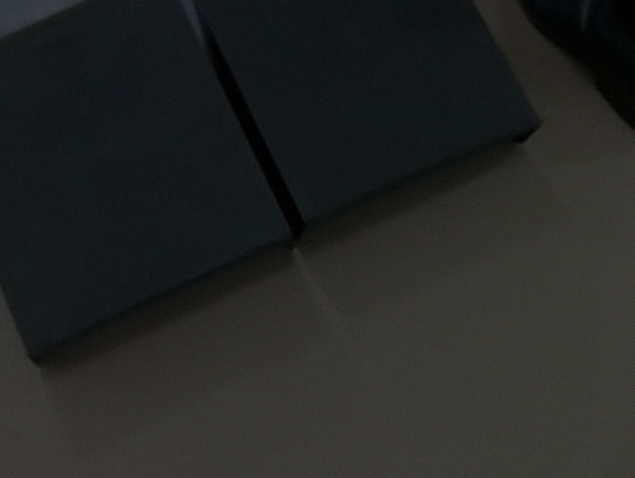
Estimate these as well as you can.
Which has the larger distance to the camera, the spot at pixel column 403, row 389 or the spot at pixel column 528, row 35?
the spot at pixel column 528, row 35

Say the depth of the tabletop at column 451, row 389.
61.5 cm

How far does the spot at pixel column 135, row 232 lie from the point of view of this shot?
60.1 cm

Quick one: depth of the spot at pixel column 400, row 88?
65.1 cm

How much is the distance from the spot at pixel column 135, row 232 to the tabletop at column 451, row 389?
26.3 cm

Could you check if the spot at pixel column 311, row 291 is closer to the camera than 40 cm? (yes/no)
no

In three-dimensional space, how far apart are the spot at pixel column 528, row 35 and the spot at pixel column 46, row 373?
53.6 cm

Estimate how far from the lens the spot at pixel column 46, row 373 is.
62.9 cm

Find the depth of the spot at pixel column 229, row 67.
64.4 cm

